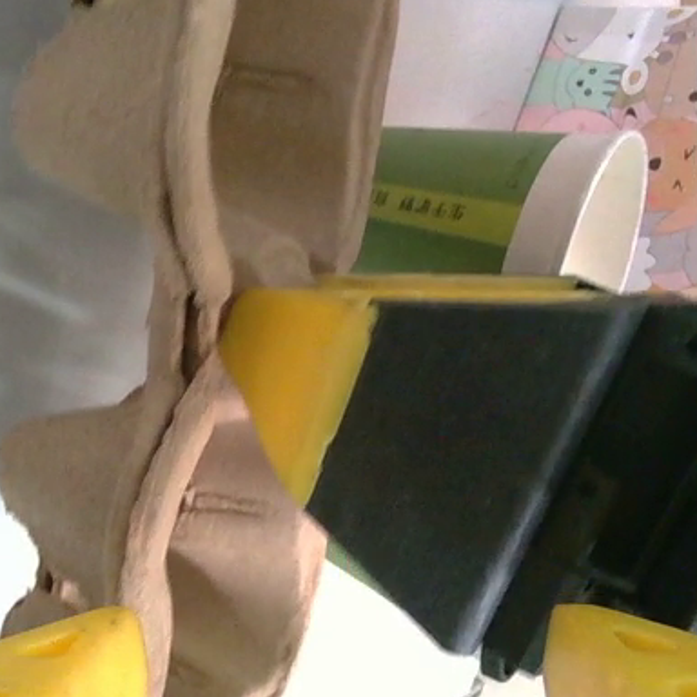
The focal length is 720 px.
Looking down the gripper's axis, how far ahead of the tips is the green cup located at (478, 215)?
12.7 centimeters
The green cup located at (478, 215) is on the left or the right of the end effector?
right
